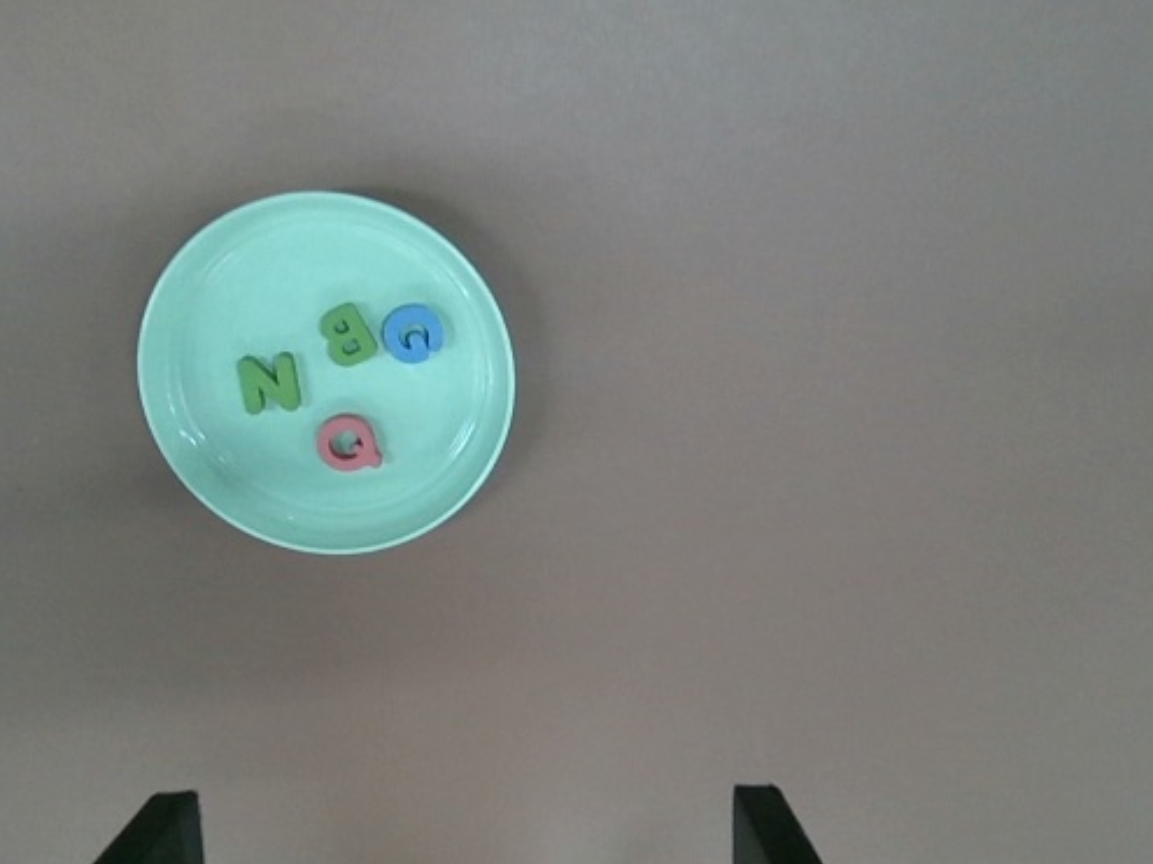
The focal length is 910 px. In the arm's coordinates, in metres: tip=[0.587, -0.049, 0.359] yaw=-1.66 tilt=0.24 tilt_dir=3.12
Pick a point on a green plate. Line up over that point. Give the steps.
Green plate: at (231, 289)
Going straight down, the gripper lands at: (488, 361)
Gap right in the image ≈ -0.136 m
Gap up in the image ≈ 0.041 m
Image right, in the arm's axes = (cos(yaw), sin(yaw)) = (cos(-1.66), sin(-1.66)) = (-0.089, -0.996)
Image up, in the arm's axes = (-sin(yaw), cos(yaw)) = (0.996, -0.089)
Move = gap right · image right + gap up · image up = -0.136 · (-0.089, -0.996) + 0.041 · (0.996, -0.089) = (0.053, 0.132) m
Goal = tip + move = (0.587, -0.049) + (0.053, 0.132) = (0.640, 0.083) m
Length of the move = √(0.053² + 0.132²) = 0.142 m
Already lined up (within 0.02 m)? 0.142 ≥ 0.02, so no
